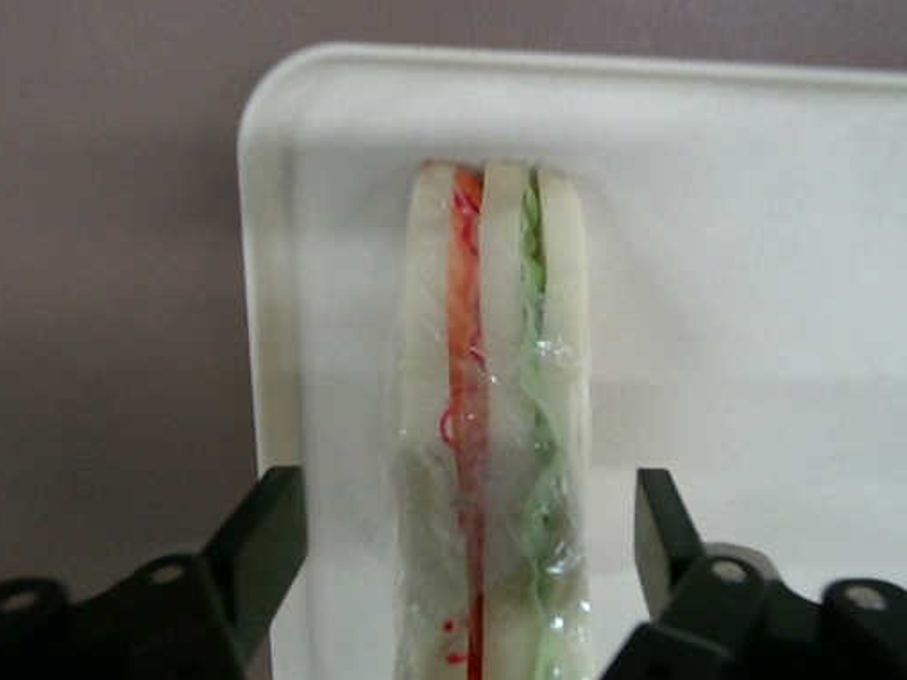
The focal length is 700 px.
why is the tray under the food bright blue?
the tray isn't blue, it's a pale off-white.
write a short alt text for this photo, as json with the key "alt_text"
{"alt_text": "a wrapped sandwich on a pale tray, seen between two dark gripper fingers"}
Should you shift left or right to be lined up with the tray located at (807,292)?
right
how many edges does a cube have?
a cube has twelve edges.
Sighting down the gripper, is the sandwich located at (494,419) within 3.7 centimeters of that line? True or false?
true
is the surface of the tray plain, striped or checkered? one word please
plain
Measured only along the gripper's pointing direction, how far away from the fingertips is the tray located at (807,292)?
around 6.0 centimeters
